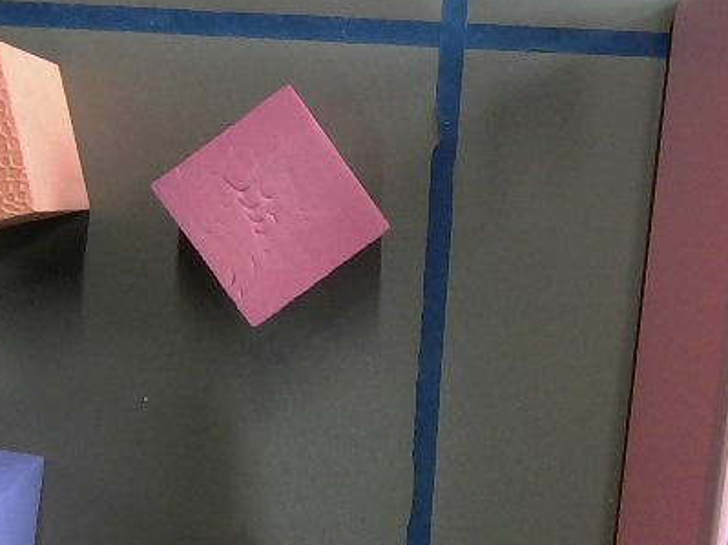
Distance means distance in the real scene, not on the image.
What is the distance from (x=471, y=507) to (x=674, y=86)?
0.624 ft

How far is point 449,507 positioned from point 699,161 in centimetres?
17.2

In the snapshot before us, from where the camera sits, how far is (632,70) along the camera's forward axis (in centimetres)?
34.3

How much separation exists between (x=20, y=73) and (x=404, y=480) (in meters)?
0.22

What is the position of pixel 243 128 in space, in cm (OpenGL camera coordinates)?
(-4.1, 4.9, -28.4)

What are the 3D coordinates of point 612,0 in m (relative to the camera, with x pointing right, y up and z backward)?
(0.099, 0.108, -0.340)

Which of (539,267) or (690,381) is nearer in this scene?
(690,381)

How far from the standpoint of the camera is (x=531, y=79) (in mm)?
342

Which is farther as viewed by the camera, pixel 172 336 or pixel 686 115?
pixel 172 336

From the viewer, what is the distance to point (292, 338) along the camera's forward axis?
35.1 centimetres

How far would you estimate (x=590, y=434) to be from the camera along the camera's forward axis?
359 millimetres

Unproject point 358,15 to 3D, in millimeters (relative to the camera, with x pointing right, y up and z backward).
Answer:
(-2, 103, -338)

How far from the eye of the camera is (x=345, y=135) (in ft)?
1.12

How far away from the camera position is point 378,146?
343 mm

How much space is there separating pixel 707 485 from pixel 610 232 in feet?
0.38

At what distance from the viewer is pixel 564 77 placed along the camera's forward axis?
1.125ft

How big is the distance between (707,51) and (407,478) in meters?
0.20

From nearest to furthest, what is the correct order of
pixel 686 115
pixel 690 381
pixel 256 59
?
1. pixel 690 381
2. pixel 686 115
3. pixel 256 59

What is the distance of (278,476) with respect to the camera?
35.7 cm

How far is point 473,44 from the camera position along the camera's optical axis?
34.0 cm

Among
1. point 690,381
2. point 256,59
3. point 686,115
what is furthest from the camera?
point 256,59

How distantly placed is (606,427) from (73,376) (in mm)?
224

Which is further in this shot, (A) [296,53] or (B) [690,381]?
(A) [296,53]
